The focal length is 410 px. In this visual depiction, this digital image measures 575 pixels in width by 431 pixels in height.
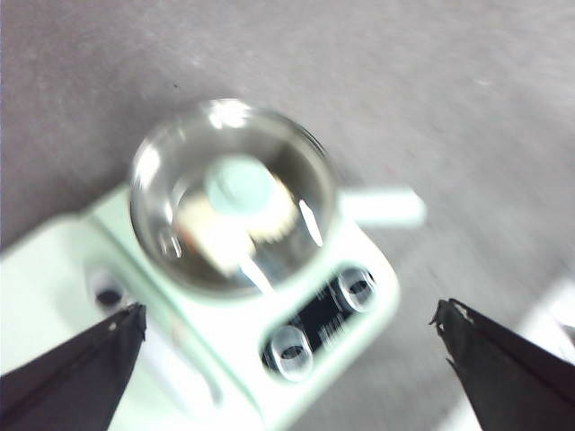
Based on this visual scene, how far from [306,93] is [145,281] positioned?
0.290m

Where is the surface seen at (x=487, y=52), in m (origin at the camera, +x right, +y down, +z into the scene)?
(0.264, -0.224, 0.561)

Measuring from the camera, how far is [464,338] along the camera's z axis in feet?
0.343

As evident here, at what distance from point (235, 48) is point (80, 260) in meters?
0.305

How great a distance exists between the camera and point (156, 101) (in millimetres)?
457

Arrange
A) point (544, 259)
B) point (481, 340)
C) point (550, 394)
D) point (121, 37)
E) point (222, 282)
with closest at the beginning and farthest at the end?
1. point (550, 394)
2. point (481, 340)
3. point (222, 282)
4. point (121, 37)
5. point (544, 259)

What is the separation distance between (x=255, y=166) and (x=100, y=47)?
315 mm

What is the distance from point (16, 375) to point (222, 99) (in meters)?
0.425

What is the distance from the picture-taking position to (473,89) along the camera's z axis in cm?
54.2

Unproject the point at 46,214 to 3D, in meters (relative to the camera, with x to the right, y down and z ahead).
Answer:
(-0.247, -0.002, 0.408)

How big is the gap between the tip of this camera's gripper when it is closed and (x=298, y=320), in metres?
0.256

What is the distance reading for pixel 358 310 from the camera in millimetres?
382

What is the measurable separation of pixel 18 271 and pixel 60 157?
15.3 cm

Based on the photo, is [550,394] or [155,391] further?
[155,391]

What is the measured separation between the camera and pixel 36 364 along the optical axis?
0.287 feet

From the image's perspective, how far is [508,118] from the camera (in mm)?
543

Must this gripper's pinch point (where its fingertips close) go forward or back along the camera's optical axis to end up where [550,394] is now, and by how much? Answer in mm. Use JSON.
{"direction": "back", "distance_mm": 48}

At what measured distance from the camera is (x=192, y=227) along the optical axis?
298 mm

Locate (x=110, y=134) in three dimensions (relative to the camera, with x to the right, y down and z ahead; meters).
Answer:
(-0.196, -0.088, 0.438)

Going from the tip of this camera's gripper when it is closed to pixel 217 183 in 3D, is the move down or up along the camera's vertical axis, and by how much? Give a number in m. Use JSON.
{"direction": "up", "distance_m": 0.051}

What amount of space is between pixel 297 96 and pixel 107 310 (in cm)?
32.4

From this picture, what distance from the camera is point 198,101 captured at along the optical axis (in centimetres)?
46.6

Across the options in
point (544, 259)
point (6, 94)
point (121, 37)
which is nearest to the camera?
point (6, 94)

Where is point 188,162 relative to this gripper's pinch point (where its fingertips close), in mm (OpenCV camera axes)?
(-81, -70, 185)

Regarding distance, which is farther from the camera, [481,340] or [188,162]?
[188,162]

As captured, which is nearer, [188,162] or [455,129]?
[188,162]

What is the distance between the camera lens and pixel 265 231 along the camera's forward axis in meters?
0.309
